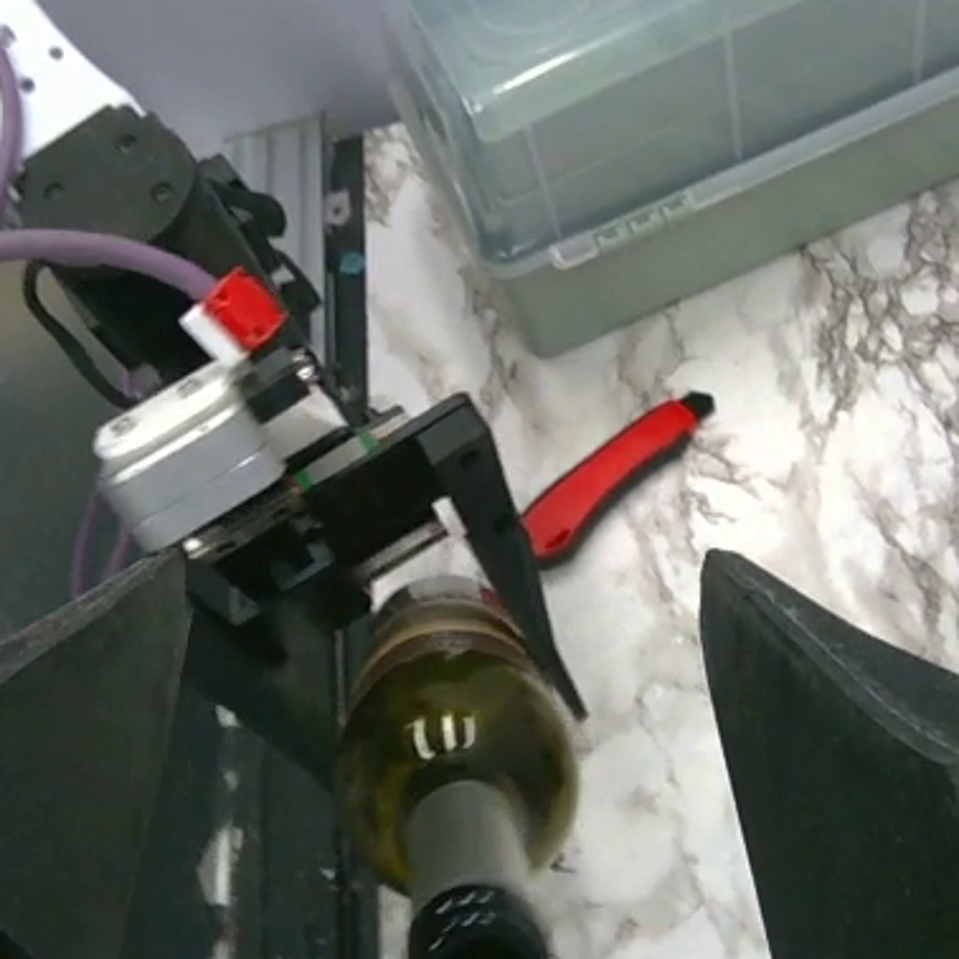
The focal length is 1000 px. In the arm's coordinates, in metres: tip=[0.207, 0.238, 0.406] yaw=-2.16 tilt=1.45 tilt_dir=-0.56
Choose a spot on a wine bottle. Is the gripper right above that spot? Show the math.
Wine bottle: at (457, 772)
Where the gripper would land: (670, 926)
Offset right in the picture: about -0.032 m
Offset up in the picture: about 0.006 m
Picture right, in the arm's axes = (cos(yaw), sin(yaw)) = (cos(-2.16), sin(-2.16)) = (-0.556, -0.831)
Picture up, in the arm's axes = (-sin(yaw), cos(yaw)) = (0.831, -0.556)
Move = offset right * picture right + offset up * picture up = -0.032 * (-0.556, -0.831) + 0.006 * (0.831, -0.556) = (0.023, 0.023) m
Target = tip + move = (0.207, 0.238) + (0.023, 0.023) = (0.230, 0.261) m
Distance to move = sqrt(0.023^2 + 0.023^2) = 0.033 m
Lined up (within 0.02 m)? 0.033 >= 0.02, so no
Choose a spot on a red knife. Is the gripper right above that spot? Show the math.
Red knife: at (569, 506)
Where the gripper would land: (670, 926)
Offset right in the picture: about -0.032 m
Offset up in the picture: about 0.221 m
Picture right, in the arm's axes = (cos(yaw), sin(yaw)) = (cos(-2.16), sin(-2.16)) = (-0.556, -0.831)
Picture up, in the arm's axes = (-sin(yaw), cos(yaw)) = (0.831, -0.556)
Move = offset right * picture right + offset up * picture up = -0.032 * (-0.556, -0.831) + 0.221 * (0.831, -0.556) = (0.201, -0.096) m
Target = tip + move = (0.207, 0.238) + (0.201, -0.096) = (0.408, 0.142) m
Distance to move = sqrt(0.201^2 + (-0.096)^2) = 0.223 m
Lined up (within 0.02 m)? 0.223 >= 0.02, so no
